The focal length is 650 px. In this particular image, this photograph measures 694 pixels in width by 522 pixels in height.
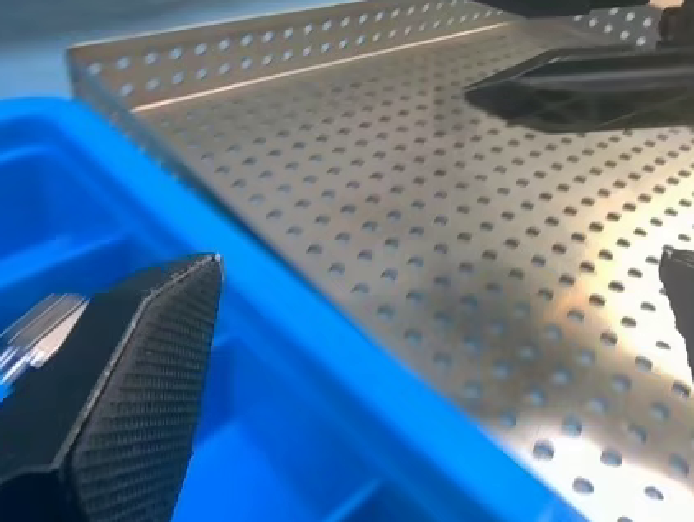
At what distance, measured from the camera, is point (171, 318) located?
0.09 m

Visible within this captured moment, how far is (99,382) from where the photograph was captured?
0.222ft

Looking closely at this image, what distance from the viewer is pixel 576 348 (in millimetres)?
239

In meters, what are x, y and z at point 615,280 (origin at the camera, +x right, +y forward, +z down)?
(0.116, 0.273, 0.009)

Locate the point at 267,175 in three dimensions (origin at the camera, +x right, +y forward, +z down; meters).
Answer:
(-0.040, 0.325, -0.043)

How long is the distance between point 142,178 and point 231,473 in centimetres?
9.0

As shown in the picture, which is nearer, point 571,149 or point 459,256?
point 459,256

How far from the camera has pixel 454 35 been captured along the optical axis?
50.4 cm

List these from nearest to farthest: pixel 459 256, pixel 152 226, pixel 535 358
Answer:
pixel 152 226, pixel 535 358, pixel 459 256

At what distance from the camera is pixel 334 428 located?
0.489 feet

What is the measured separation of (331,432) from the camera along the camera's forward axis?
0.494 ft

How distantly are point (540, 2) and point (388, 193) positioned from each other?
0.370 ft

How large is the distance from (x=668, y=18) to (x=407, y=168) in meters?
0.15

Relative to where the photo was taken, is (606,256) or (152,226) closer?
(152,226)

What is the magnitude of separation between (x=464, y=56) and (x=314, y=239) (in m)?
0.26

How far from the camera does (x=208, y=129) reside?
0.36 meters

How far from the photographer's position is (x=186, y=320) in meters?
0.09

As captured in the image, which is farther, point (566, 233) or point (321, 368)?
point (566, 233)

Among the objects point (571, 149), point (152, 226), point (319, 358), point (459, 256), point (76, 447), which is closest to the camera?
point (76, 447)

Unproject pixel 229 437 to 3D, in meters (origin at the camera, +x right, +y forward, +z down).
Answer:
(-0.032, 0.183, 0.049)

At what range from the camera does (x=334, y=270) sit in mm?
268

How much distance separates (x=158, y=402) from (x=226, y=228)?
0.348 feet

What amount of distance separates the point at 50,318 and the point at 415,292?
135 millimetres
